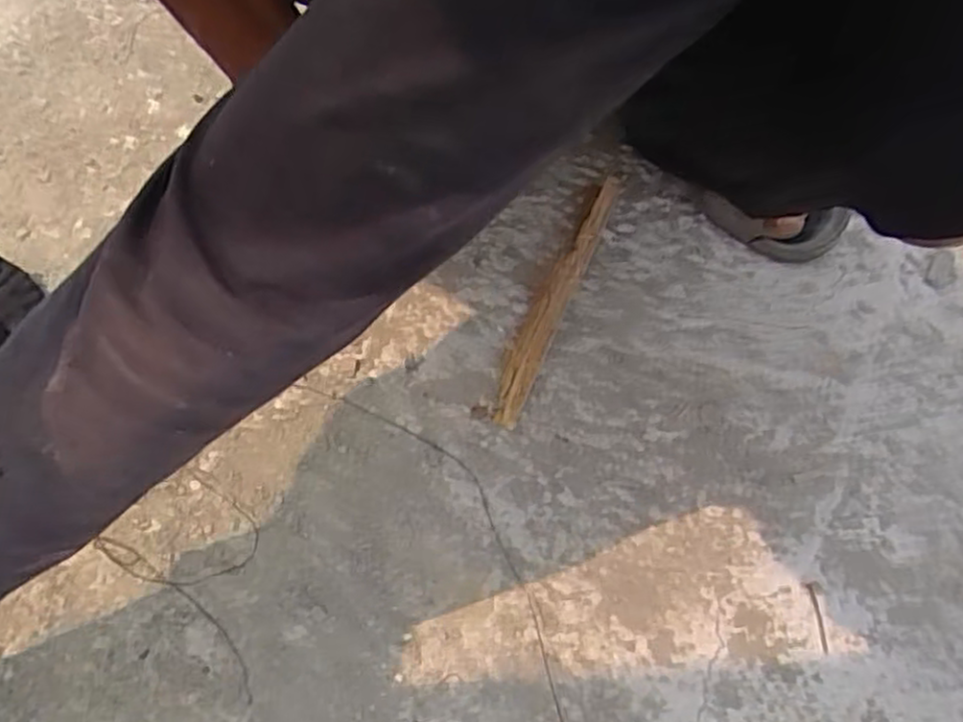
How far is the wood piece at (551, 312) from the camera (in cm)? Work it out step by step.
Edges: (609, 176), (496, 425)
Real size ~ 20.0 cm
Size in pixels = sqrt((609 - 496)**2 + (425 - 176)**2) = 273 px
Focal length ~ 740 px
Depth = focal length * real size / size in pixels = 740 * 20.0 / 273 = 54.2 cm
